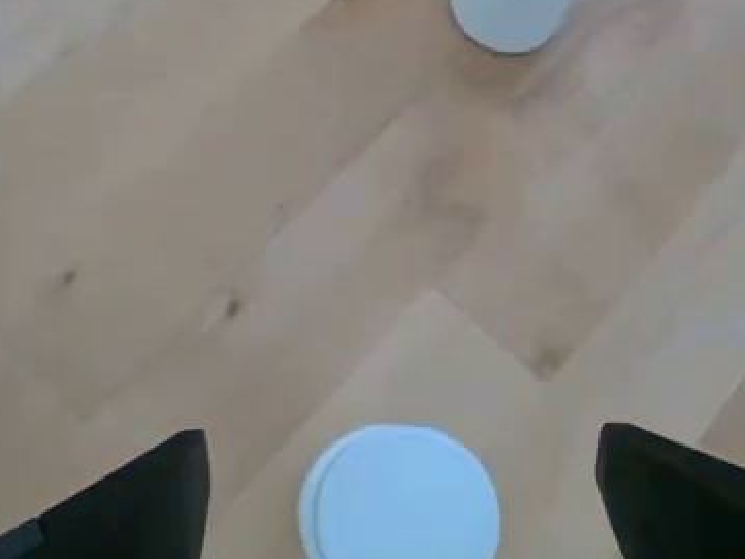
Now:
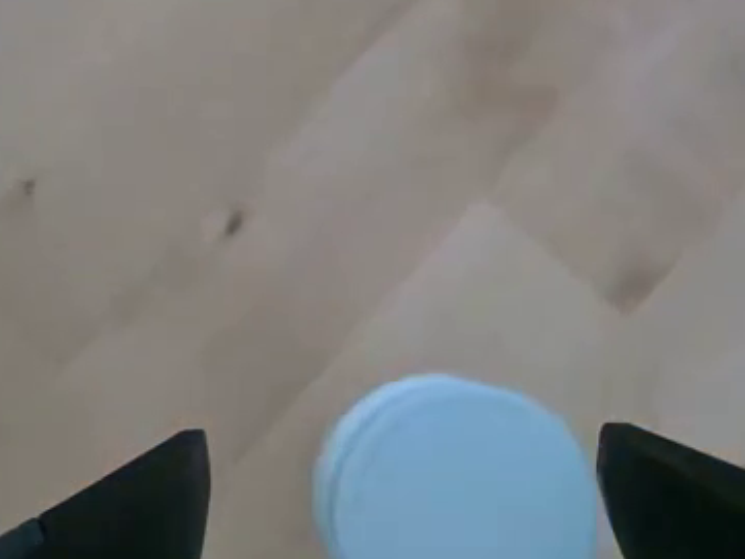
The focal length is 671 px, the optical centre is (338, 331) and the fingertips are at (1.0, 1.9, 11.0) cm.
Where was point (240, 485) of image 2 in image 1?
[236, 515]
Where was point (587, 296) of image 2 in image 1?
[513, 366]
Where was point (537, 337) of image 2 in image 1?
[474, 398]
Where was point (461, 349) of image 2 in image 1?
[415, 406]
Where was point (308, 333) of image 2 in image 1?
[292, 392]
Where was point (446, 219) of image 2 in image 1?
[403, 305]
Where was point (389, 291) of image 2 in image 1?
[357, 360]
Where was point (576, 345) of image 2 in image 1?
[505, 405]
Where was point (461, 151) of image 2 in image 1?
[415, 252]
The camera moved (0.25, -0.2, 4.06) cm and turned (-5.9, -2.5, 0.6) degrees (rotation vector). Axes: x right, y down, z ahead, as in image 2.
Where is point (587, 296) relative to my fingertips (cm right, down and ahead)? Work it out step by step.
In image 1: (513, 366)
Lens distortion: small
With the camera's turn undone = (513, 366) rotated by (5.9, 2.5, -0.6) degrees = (545, 295)
Shift in x = 545 - 587 = -42 px
Pixels from centre = 545 - 338 = 207 px
Depth = (focal length × move right - pixels from centre × move ahead) / shift = (671 × 0.25 - 207 × 4.06) / (-42) = (167.75 - 840.42) / (-42) = -672.67 / (-42) = 16.0 cm
Right of the camera = (x - centre x) × depth / focal length = (587 - 338) × 16.0 / 671 = 5.9 cm
Down from the camera = (y - centre y) × depth / focal length = (296 - 331) × 16.0 / 671 = -0.8 cm
From the fingertips = (right, down, depth) - fingertips = (5.9, -0.8, 16.0) - (1.0, 1.9, 11.0) = (4.9, -2.7, 5.0) cm
Between the fingers? no
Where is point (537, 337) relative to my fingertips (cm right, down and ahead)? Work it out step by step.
In image 1: (474, 398)
Lens distortion: small
With the camera's turn undone = (474, 398) rotated by (5.9, 2.5, -0.6) degrees = (504, 327)
Shift in x = 504 - 537 = -33 px
Pixels from centre = 504 - 338 = 166 px
Depth = (focal length × move right - pixels from centre × move ahead) / shift = (671 × 0.25 - 166 × 4.06) / (-33) = (167.75 - 673.96) / (-33) = -506.21 / (-33) = 15.3 cm
Right of the camera = (x - centre x) × depth / focal length = (537 - 338) × 15.3 / 671 = 4.5 cm
Down from the camera = (y - centre y) × depth / focal length = (337 - 331) × 15.3 / 671 = 0.1 cm
From the fingertips = (right, down, depth) - fingertips = (4.5, 0.1, 15.3) - (1.0, 1.9, 11.0) = (3.5, -1.8, 4.3) cm
Between the fingers? no
